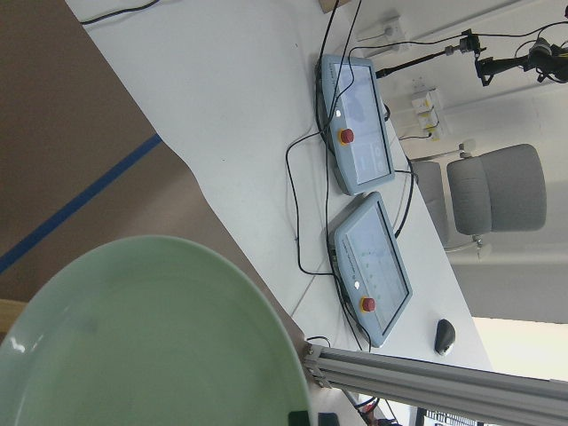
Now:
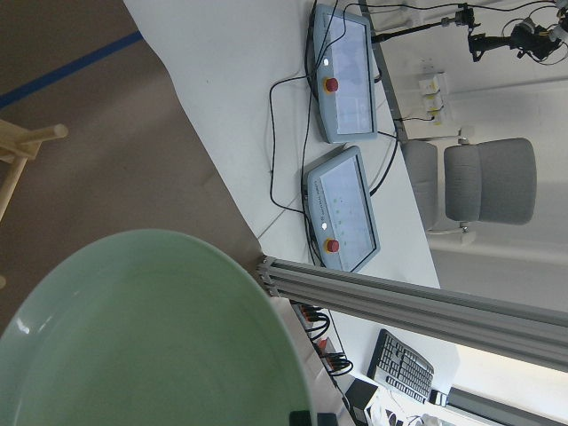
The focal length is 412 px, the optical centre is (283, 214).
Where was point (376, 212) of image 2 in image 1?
[403, 254]
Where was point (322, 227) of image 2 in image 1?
[355, 286]
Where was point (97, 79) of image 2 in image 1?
[117, 199]
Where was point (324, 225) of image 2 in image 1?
[356, 284]
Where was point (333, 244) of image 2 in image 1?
[369, 302]
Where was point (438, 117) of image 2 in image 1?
[435, 133]
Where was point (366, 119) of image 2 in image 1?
[382, 162]
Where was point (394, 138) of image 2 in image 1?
[409, 173]
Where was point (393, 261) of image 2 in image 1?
[425, 300]
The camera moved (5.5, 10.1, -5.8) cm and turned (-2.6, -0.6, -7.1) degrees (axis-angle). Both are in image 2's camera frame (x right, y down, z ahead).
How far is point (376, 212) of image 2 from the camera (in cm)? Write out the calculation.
In image 1: (403, 254)
Lens distortion: small
Corrected for the turn = (403, 254) rotated by (2.6, 0.6, 7.1) degrees = (402, 250)
Parallax in y = 250 - 212 = 38 px
Pixels from centre = 250 - 214 = 36 px
Depth = (focal length · move down - pixels from centre · move ahead) / parallax = (412 · 10.1 - 36 · (-5.8)) / 38 = (4161.2 - (-208.8)) / 38 = 4370 / 38 = 115.0 cm
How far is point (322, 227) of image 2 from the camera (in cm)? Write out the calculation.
In image 1: (355, 286)
Lens distortion: small
Corrected for the turn = (355, 286) rotated by (2.6, 0.6, 7.1) degrees = (351, 276)
Parallax in y = 276 - 227 = 49 px
Pixels from centre = 276 - 214 = 62 px
Depth = (focal length · move down - pixels from centre · move ahead) / parallax = (412 · 10.1 - 62 · (-5.8)) / 49 = (4161.2 - (-359.6)) / 49 = 4520.8 / 49 = 92.3 cm
